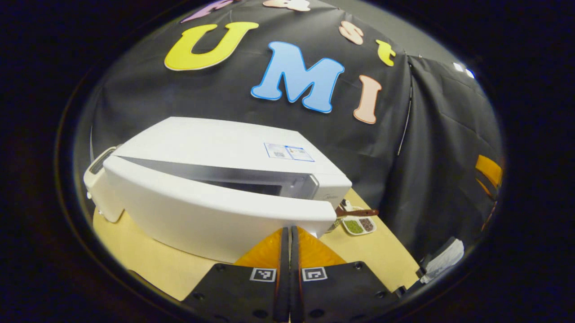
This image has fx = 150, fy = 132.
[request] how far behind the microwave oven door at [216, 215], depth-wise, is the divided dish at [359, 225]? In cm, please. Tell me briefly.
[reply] 34.3 cm.
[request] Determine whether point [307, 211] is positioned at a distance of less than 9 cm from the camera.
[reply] No
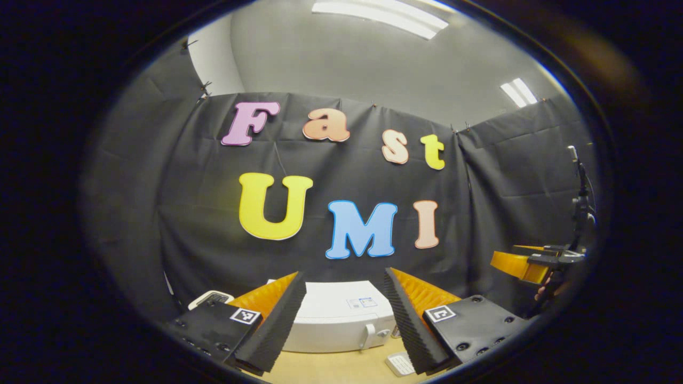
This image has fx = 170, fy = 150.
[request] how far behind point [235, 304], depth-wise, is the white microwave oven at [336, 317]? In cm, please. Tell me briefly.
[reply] 29.2 cm.
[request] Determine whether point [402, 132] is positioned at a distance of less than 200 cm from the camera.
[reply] Yes
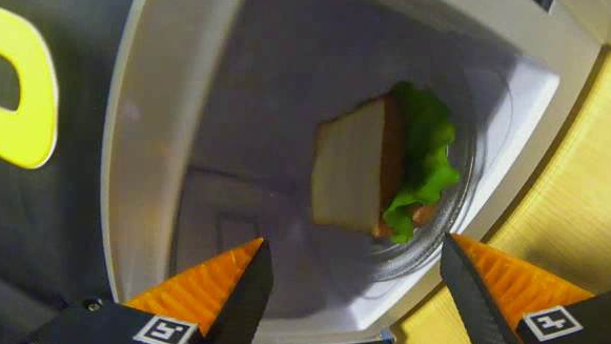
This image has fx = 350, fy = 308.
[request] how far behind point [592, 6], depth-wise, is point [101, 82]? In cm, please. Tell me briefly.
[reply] 29.0 cm.
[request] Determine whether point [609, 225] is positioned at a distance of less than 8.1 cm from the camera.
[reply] No
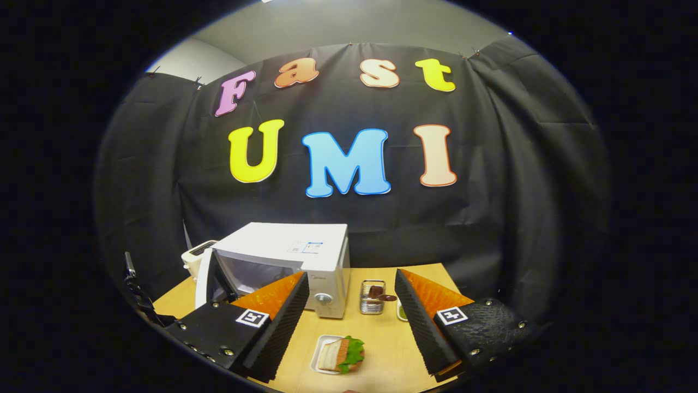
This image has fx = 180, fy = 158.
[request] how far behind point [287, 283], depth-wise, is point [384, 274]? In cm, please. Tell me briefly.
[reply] 50.2 cm.
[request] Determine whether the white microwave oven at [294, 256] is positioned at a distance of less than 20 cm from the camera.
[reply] No
